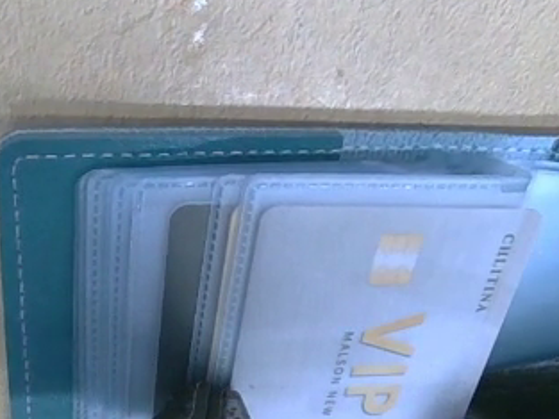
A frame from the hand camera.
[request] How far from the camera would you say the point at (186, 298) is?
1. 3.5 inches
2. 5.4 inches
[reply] 2
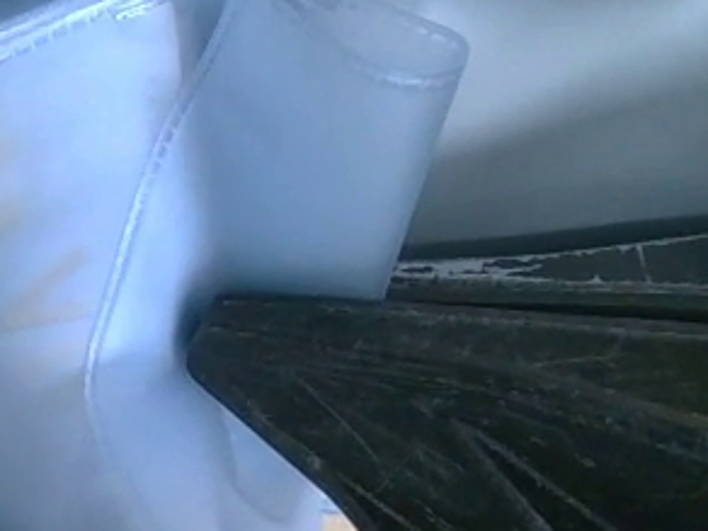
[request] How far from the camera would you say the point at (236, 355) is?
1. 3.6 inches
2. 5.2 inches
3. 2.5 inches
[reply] 2
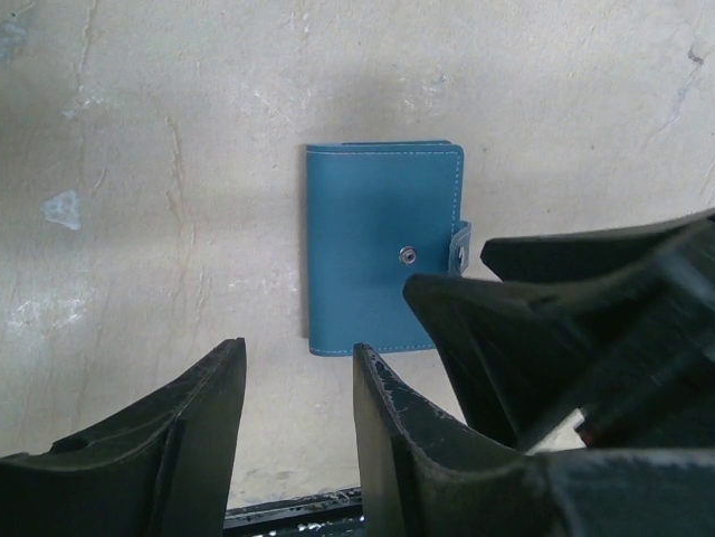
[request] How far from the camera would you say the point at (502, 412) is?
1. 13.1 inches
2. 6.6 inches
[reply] 2
